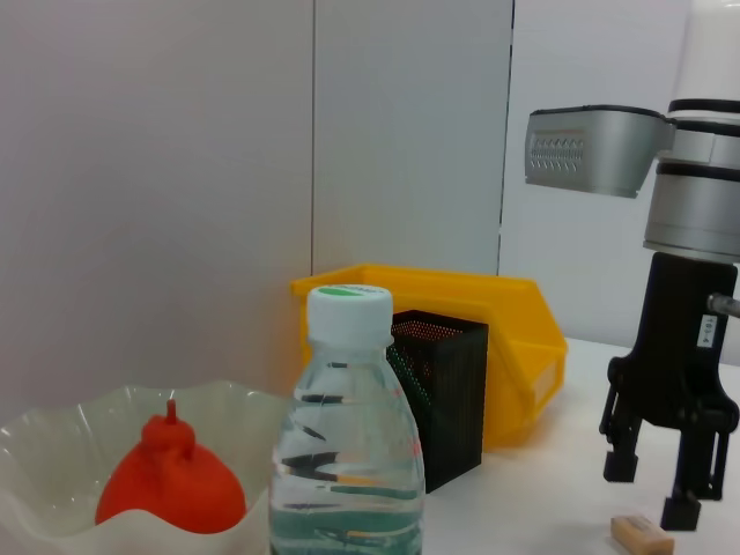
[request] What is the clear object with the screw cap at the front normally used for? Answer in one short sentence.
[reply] It is normally used for holding water or another drink.
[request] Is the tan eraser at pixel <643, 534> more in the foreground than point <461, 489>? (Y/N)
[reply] Y.
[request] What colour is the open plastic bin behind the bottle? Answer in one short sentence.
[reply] The bin is yellow.
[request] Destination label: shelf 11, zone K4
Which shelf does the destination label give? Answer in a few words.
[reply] Shelf 11
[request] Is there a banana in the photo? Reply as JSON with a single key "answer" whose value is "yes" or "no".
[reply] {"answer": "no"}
